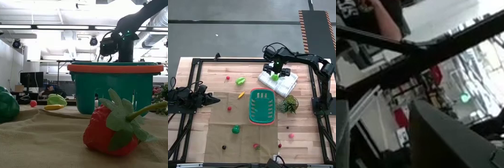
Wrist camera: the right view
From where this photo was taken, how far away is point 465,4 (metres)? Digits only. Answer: 4.23
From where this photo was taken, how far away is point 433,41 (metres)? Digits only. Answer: 0.84
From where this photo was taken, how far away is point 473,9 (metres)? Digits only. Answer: 4.25
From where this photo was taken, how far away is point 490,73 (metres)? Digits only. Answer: 4.63
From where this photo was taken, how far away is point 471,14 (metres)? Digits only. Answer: 4.24
